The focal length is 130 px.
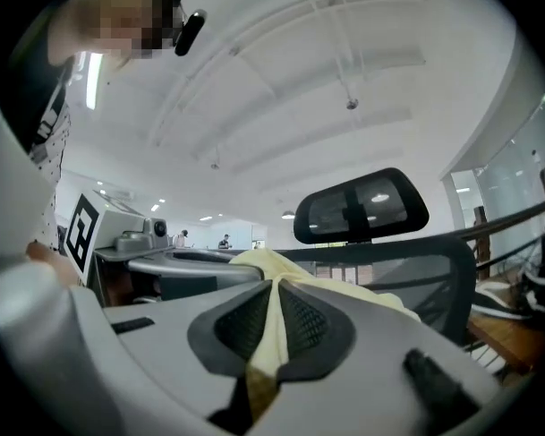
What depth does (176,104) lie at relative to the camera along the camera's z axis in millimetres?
1675

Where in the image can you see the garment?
[265,339]

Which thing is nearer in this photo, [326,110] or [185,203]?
[326,110]

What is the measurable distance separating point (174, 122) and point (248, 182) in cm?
340.6

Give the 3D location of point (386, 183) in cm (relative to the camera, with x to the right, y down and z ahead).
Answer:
(27.8, -8.4, 26.1)

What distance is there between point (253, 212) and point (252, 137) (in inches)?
127.95

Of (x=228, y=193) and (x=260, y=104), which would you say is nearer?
(x=260, y=104)

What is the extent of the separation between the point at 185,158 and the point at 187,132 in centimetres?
91.7

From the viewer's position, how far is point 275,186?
5.451m

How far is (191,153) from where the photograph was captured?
332.3 cm

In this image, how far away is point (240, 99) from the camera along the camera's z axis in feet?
6.681

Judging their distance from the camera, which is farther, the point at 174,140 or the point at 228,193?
the point at 228,193

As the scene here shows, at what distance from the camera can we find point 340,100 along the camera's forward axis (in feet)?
6.548

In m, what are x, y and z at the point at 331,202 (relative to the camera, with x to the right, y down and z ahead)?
(0.182, -0.046, 0.389)

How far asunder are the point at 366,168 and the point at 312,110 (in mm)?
2929

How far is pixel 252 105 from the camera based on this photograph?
7.175 ft

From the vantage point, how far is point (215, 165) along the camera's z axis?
114.55 inches

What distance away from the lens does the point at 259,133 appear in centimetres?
301.7
